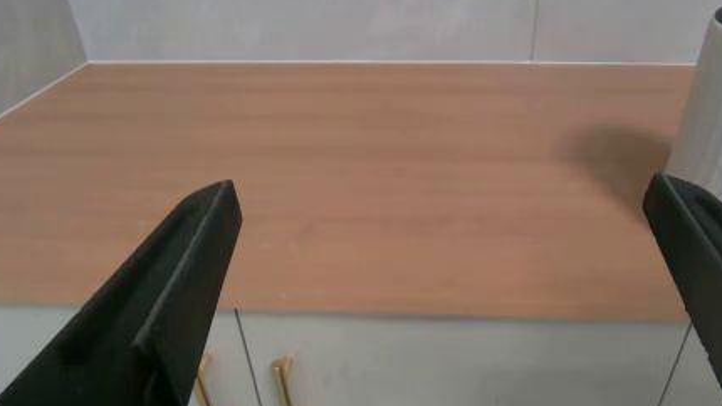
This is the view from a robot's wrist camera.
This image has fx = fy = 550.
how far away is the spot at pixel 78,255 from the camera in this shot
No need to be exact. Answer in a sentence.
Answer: The estimated depth of the spot at pixel 78,255 from the camera is 0.53 m.
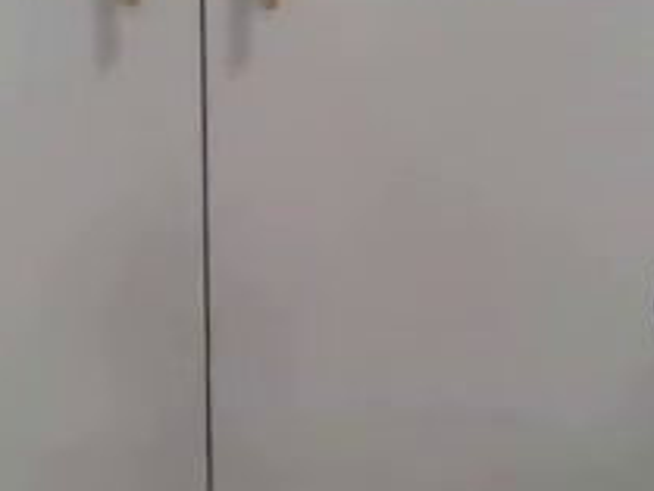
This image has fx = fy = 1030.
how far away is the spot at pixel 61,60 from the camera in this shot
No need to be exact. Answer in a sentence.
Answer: The estimated depth of the spot at pixel 61,60 from the camera is 0.65 m.
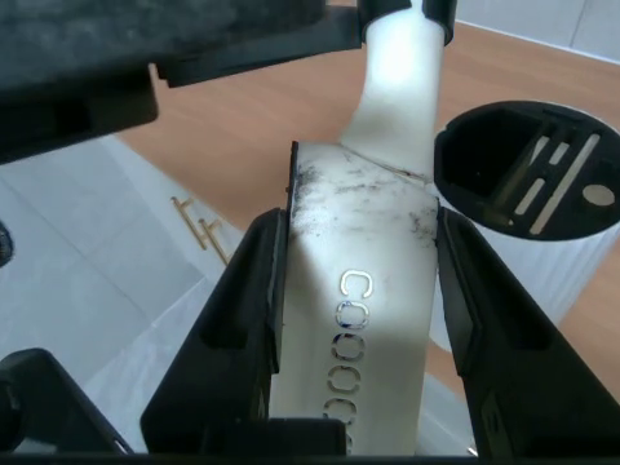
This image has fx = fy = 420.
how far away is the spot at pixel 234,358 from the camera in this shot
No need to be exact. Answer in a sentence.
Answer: The estimated depth of the spot at pixel 234,358 from the camera is 0.08 m.
